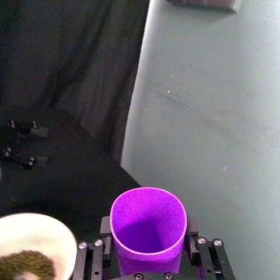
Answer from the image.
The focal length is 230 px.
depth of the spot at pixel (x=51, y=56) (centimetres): 80.7
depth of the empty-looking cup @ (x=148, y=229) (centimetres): 17.2
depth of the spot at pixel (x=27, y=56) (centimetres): 76.5
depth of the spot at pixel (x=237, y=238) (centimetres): 71.7
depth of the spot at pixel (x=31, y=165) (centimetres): 40.4
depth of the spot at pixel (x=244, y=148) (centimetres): 67.7
